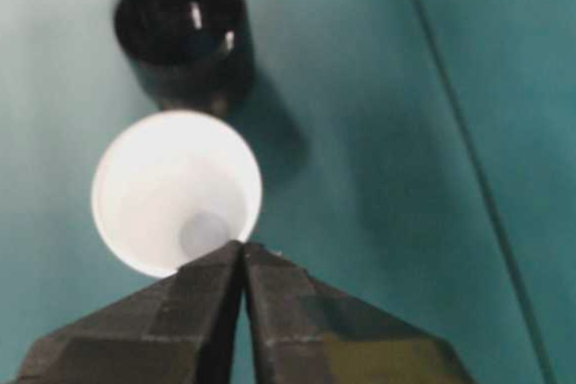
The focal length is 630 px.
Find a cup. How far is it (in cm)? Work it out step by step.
Location: (184, 37)
Endpoints: (125, 52), (252, 52)
Span in pixels = 252 - 125 = 127 px
True span ≈ 6.9 cm
Distance from the camera = focal length * true span / span in pixels = 630 * 6.9 / 127 = 34.2 cm
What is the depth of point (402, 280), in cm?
34.1
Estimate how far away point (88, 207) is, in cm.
37.2
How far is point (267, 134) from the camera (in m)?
0.376
